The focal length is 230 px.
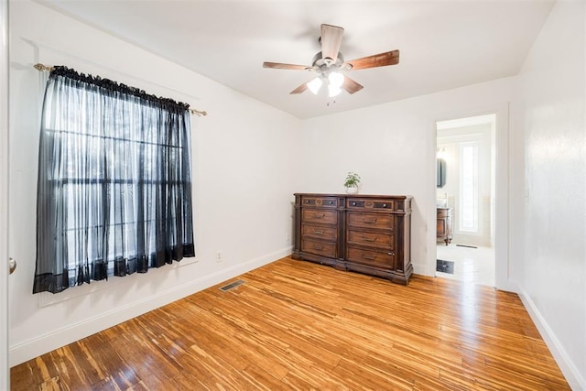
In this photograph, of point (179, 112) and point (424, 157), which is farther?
point (424, 157)

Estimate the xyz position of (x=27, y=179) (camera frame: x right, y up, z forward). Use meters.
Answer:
(-1.84, 0.11, 1.62)

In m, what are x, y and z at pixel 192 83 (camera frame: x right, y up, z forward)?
(-1.13, 1.26, 2.64)

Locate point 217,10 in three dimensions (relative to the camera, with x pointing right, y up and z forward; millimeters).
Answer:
(-558, 1366, 1728)

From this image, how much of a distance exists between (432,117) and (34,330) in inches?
178

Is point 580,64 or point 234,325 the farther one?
point 234,325

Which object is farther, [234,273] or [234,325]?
[234,273]

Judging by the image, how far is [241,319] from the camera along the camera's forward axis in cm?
214

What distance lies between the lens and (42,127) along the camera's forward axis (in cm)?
163

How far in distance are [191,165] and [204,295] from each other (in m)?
1.46

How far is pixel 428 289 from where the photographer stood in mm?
2771

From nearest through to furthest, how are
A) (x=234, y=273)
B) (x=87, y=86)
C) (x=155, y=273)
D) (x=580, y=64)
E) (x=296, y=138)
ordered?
(x=580, y=64) → (x=87, y=86) → (x=155, y=273) → (x=234, y=273) → (x=296, y=138)

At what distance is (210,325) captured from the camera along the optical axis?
2.04 m

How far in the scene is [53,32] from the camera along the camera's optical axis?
172 centimetres

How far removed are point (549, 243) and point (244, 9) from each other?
2.88m

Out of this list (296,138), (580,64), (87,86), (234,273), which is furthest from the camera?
(296,138)

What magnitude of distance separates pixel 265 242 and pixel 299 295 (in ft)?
4.02

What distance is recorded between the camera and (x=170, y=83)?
2436 millimetres

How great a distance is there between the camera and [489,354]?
5.49ft

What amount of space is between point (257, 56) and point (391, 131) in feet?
7.28

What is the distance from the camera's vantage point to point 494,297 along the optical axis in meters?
2.57

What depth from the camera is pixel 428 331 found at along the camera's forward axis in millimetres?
1940

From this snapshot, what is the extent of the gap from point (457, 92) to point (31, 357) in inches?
191
